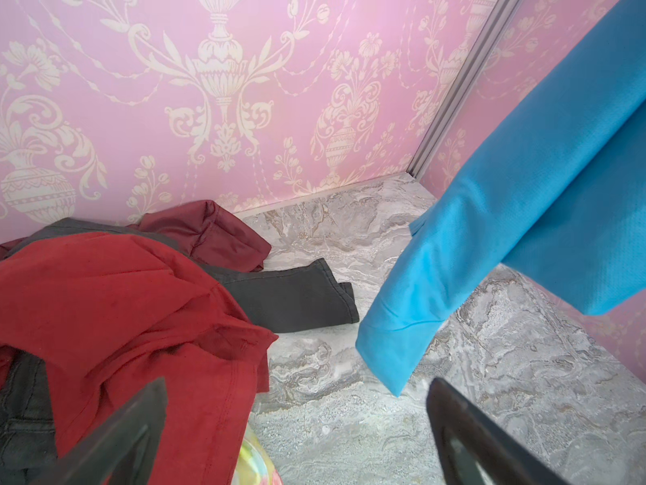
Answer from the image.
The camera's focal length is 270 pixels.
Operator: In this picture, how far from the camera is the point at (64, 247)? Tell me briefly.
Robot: The depth is 10.7 inches.
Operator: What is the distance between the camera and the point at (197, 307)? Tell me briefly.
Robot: Roughly 12.7 inches.
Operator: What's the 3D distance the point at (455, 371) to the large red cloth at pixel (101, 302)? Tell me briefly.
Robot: About 20.3 inches apart.
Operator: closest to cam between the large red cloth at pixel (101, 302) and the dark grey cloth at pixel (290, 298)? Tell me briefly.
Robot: Looks like the large red cloth.
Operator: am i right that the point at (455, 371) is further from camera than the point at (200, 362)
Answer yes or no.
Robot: Yes.
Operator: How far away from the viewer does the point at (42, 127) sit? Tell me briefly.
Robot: 12.4 inches or so.
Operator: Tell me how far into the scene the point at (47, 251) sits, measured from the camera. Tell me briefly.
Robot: 10.4 inches, roughly.
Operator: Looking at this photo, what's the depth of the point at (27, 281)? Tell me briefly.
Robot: Roughly 9.3 inches from the viewpoint.
